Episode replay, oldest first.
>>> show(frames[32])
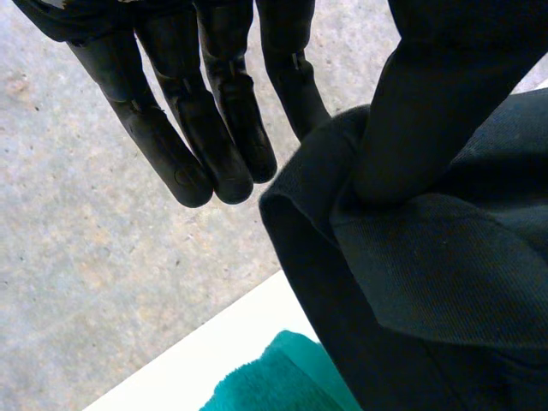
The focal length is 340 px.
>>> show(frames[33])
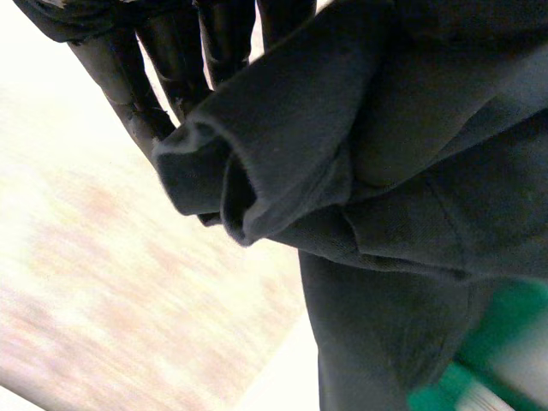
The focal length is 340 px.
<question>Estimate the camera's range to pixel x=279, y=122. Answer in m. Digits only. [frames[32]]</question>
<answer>0.54</answer>
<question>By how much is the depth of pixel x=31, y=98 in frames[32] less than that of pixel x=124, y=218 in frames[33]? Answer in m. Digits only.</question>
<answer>0.11</answer>
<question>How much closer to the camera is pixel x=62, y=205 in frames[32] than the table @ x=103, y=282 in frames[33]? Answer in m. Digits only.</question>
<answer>0.10</answer>
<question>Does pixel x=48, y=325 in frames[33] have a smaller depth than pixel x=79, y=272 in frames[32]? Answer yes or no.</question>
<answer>no</answer>
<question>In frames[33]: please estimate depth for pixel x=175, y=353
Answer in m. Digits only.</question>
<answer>0.59</answer>
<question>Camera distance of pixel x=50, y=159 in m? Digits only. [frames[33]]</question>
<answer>0.53</answer>
